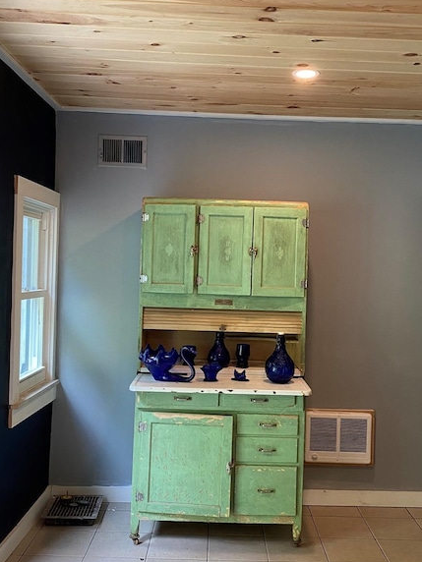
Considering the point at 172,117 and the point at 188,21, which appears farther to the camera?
the point at 172,117

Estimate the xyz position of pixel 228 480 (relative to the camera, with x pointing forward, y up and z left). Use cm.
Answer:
(322, -111, -10)

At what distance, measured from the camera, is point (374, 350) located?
385 cm

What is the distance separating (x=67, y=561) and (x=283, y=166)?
2666 millimetres

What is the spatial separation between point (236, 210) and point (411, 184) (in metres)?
1.29

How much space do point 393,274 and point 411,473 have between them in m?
1.34

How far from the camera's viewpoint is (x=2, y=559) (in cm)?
306

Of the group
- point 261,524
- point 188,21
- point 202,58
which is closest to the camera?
point 188,21

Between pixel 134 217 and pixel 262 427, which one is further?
pixel 134 217

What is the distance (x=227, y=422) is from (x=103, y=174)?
5.95 ft

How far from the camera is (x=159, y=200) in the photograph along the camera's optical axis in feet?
11.4

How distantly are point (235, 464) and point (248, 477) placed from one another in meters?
0.11

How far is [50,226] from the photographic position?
3786 millimetres

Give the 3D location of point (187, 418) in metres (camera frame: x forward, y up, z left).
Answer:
(3.24, -0.76, 0.13)

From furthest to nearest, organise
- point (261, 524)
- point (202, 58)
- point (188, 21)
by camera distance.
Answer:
point (261, 524) → point (202, 58) → point (188, 21)

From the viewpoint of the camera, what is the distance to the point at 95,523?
3543 millimetres

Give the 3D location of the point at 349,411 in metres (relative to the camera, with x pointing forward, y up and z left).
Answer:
(3.85, -0.87, -0.93)

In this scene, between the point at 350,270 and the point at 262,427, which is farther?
the point at 350,270

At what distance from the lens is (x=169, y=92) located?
11.1 ft

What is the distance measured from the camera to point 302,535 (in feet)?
11.2

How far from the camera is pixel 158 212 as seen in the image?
3.46 meters

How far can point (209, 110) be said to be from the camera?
147 inches

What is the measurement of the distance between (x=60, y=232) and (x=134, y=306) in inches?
27.1
